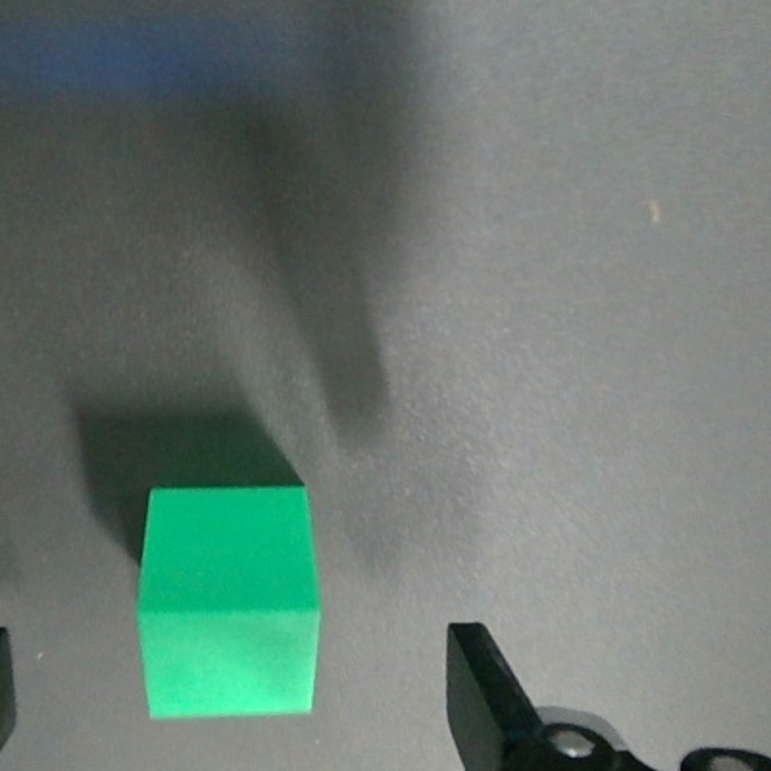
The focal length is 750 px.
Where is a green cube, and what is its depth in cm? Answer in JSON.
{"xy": [227, 610], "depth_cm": 14.1}
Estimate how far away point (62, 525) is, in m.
0.167
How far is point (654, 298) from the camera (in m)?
0.140
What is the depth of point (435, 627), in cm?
19.7
